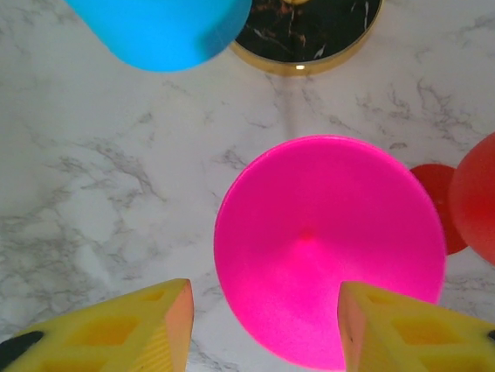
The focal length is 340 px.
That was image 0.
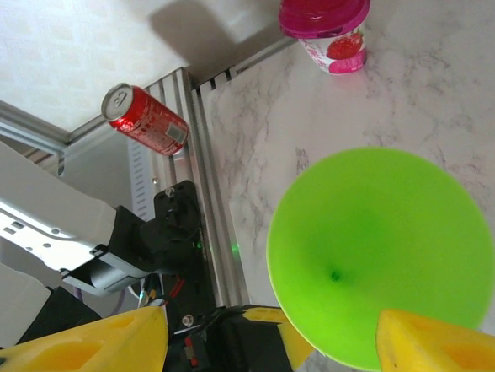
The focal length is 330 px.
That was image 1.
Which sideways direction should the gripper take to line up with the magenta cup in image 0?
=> Right.
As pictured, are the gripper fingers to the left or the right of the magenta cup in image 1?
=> Left.
